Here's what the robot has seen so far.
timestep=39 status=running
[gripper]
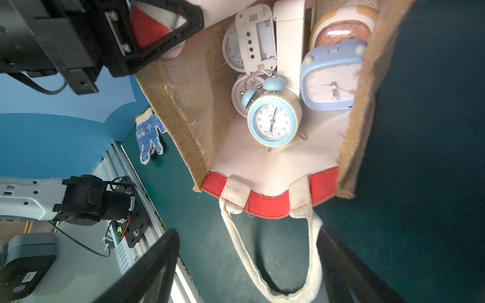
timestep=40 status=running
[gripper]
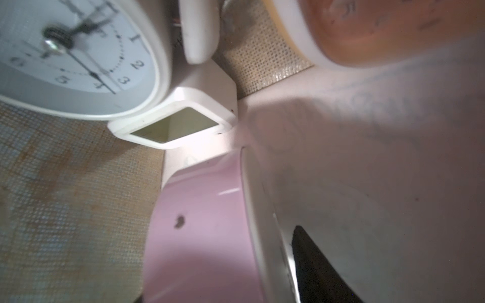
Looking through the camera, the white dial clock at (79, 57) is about 6.5 centimetres away.
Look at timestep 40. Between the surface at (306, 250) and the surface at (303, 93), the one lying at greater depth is the surface at (303, 93).
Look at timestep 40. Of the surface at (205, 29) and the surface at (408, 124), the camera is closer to the surface at (205, 29).
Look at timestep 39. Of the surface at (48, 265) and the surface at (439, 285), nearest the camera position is the surface at (439, 285).
